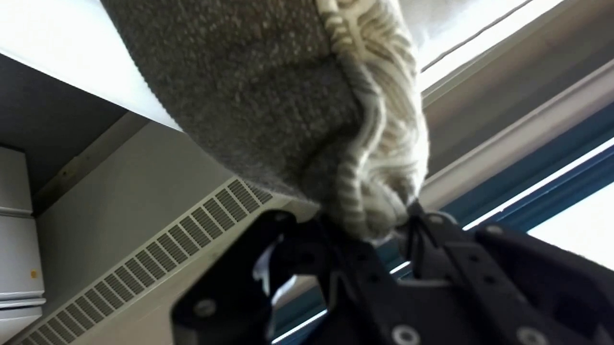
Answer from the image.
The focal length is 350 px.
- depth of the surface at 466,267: 0.1 metres
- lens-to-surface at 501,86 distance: 1.5 metres
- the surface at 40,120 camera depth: 1.3 metres
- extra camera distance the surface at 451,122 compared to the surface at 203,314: 1.4 metres
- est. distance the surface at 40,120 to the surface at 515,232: 1.6 metres
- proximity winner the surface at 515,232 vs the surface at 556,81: the surface at 515,232
